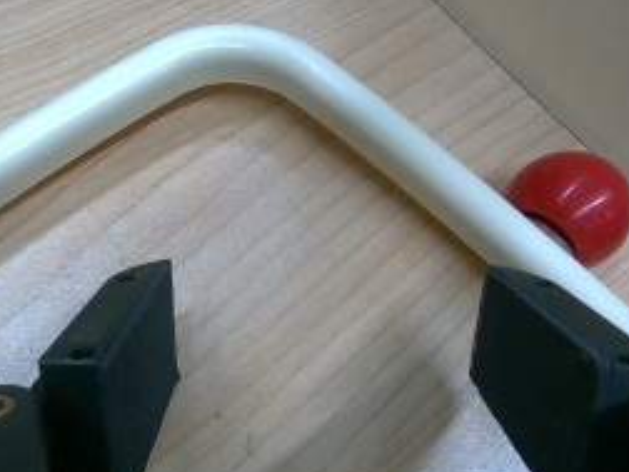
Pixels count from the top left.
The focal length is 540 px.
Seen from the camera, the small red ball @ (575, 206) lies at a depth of 0.106 m.
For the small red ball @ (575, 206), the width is 0.023 m.
